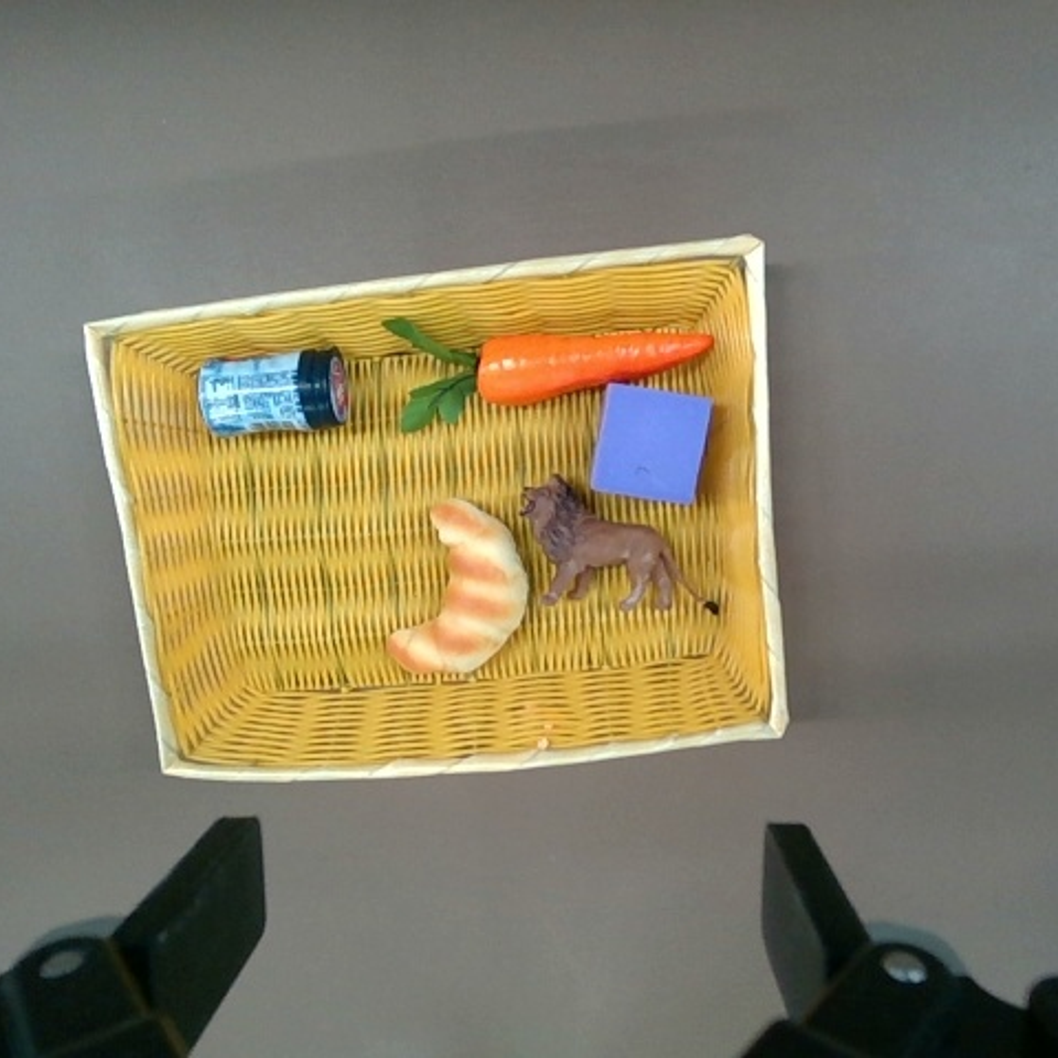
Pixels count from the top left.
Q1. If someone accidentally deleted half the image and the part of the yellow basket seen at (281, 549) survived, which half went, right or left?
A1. Right.

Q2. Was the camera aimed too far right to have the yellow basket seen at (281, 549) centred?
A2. Yes.

